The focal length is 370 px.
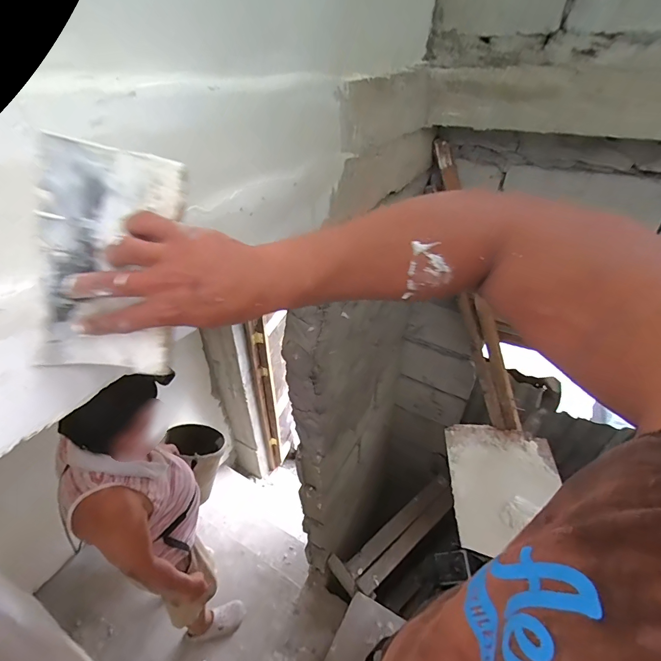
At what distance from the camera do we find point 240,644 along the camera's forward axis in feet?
5.598

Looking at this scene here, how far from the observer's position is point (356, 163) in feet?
2.344

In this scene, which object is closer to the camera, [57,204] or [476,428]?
[57,204]

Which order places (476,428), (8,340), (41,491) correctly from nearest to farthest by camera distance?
(8,340) < (476,428) < (41,491)

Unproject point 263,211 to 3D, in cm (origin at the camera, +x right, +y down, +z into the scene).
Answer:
(-9.3, -16.8, 52.0)

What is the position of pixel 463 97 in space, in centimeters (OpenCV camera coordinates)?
(31.9, -55.5, 87.6)

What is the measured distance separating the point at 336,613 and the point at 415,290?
1.803 m

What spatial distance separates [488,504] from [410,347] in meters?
0.670

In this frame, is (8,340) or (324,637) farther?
(324,637)

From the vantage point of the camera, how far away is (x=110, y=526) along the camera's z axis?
96.4 centimetres

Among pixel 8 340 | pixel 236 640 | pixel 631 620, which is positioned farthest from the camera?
pixel 236 640

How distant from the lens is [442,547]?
1.880 m

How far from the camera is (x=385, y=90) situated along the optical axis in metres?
0.744

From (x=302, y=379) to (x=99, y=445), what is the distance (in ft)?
1.829

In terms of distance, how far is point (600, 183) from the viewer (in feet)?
3.248

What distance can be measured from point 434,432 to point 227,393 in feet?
4.993

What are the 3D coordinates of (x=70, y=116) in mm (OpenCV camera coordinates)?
(-221, -182, 317)

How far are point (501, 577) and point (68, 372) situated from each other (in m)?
0.404

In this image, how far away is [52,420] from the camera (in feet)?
1.180

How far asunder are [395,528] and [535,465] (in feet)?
2.467

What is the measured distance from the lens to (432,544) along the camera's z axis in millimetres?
1868

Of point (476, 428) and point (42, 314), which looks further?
point (476, 428)

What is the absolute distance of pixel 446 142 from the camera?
103.8 centimetres
